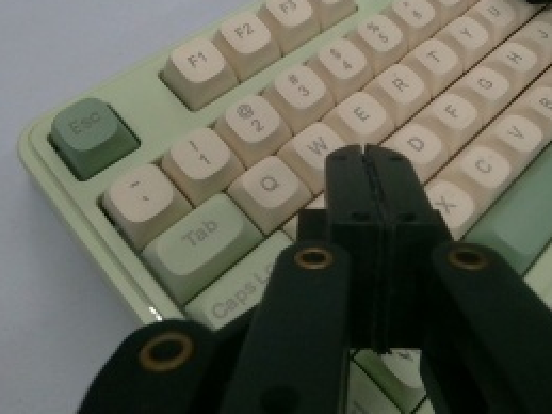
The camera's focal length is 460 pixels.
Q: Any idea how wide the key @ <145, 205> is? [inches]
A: 0.7
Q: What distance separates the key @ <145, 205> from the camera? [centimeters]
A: 12.1
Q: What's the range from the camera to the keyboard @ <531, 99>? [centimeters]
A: 15.7
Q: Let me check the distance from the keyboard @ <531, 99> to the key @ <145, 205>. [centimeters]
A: 12.7
